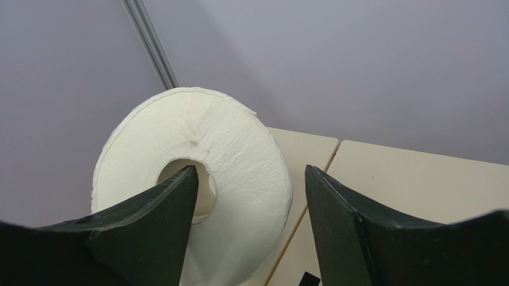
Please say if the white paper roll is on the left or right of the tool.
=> left
